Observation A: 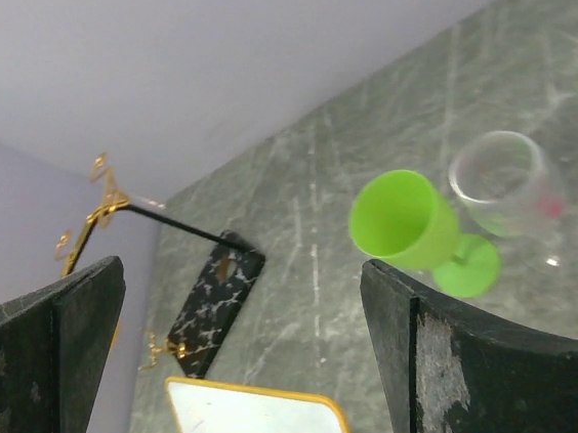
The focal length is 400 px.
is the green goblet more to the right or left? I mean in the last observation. Right
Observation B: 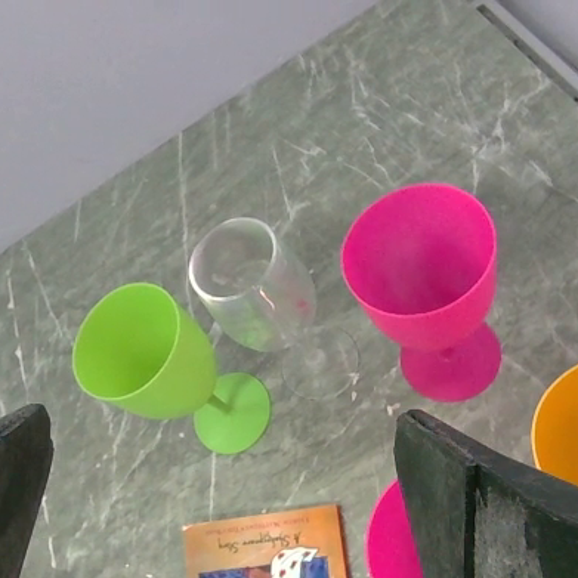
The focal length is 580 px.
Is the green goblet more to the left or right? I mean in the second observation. Left
